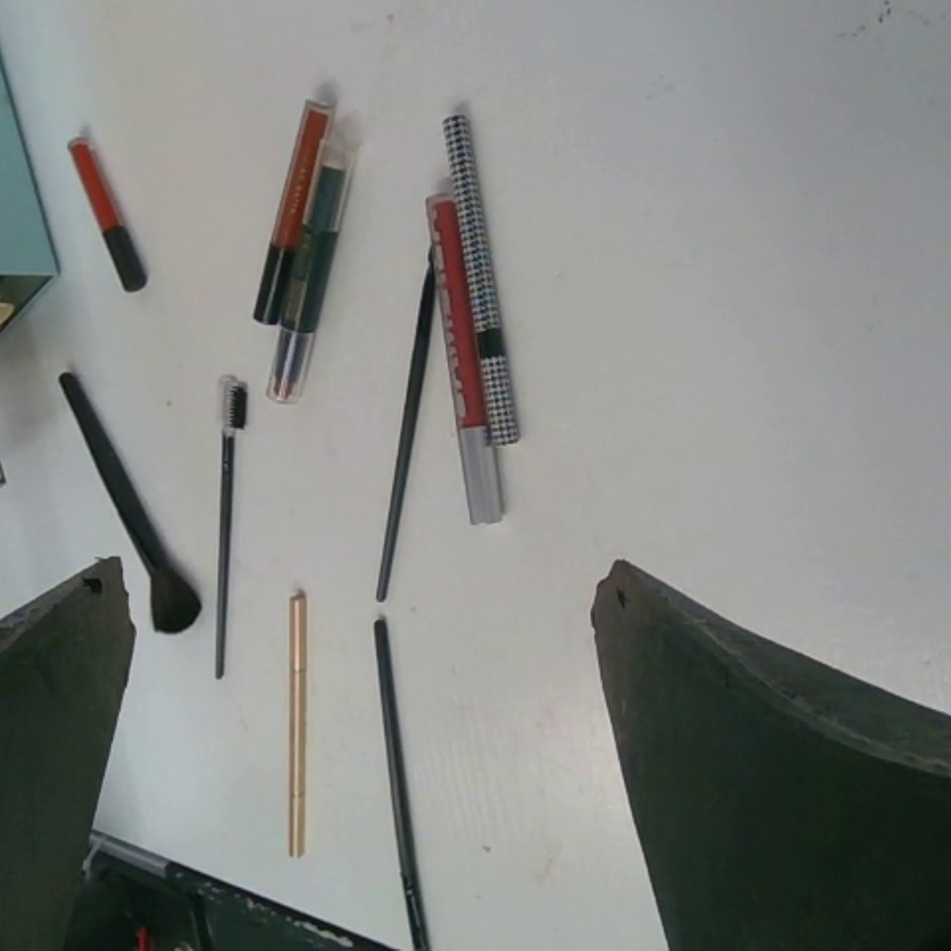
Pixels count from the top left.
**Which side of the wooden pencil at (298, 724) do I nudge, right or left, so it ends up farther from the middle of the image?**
Right.

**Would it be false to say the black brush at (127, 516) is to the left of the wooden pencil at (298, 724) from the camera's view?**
No.

